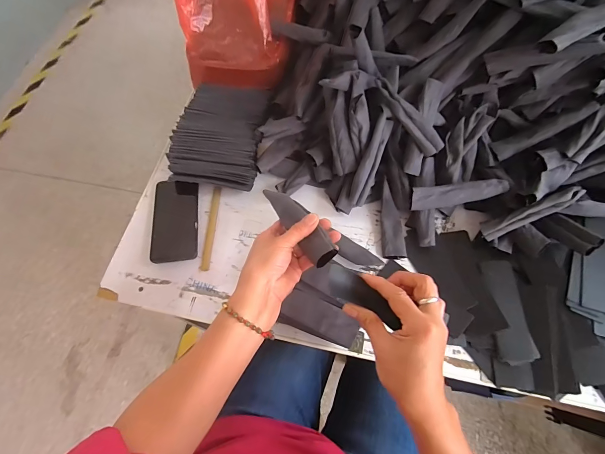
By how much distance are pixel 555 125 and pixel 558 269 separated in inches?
9.03

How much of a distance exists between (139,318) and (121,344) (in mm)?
112

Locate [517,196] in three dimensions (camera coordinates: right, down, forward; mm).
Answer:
(338, -48, 506)

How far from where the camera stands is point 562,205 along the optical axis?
48.5 centimetres

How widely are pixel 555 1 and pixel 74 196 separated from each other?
175.0 cm

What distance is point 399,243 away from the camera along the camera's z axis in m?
0.557

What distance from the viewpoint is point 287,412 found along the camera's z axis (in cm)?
52.6

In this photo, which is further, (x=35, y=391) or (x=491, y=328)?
(x=35, y=391)

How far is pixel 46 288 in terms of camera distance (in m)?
1.332

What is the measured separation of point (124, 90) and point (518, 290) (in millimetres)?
2380

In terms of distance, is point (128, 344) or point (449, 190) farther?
point (128, 344)

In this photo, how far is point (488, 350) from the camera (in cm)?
48.0

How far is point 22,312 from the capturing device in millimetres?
1307

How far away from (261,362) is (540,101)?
62.7 centimetres

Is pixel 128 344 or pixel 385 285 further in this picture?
pixel 128 344

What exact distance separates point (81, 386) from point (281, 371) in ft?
3.472

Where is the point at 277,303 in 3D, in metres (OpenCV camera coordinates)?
(-0.029, 0.089, 0.376)

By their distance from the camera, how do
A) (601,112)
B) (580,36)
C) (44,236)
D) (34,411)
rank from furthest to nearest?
1. (44,236)
2. (34,411)
3. (601,112)
4. (580,36)

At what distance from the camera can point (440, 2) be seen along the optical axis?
526mm

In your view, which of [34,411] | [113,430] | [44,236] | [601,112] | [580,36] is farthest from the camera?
[44,236]

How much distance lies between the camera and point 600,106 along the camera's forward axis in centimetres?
48.6

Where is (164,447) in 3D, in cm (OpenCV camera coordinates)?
(-13.6, 21.8, 31.8)

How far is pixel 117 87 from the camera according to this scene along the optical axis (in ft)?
6.795
